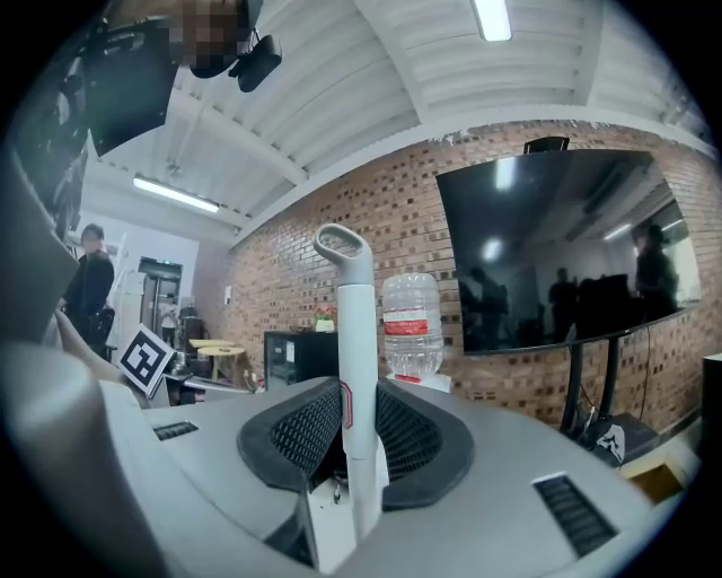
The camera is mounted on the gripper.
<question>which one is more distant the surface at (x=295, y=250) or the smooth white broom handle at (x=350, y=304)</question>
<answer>the surface at (x=295, y=250)</answer>
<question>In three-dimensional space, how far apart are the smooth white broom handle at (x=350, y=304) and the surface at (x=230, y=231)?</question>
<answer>383 cm</answer>
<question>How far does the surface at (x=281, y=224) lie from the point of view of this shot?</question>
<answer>195 cm</answer>
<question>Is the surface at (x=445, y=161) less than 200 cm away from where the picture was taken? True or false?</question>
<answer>true</answer>
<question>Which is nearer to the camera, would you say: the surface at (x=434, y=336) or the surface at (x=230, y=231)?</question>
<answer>the surface at (x=434, y=336)</answer>
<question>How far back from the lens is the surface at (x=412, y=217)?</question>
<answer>109 cm</answer>
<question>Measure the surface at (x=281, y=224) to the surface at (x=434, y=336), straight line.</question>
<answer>209 cm</answer>
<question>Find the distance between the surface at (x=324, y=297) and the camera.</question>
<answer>139 cm</answer>
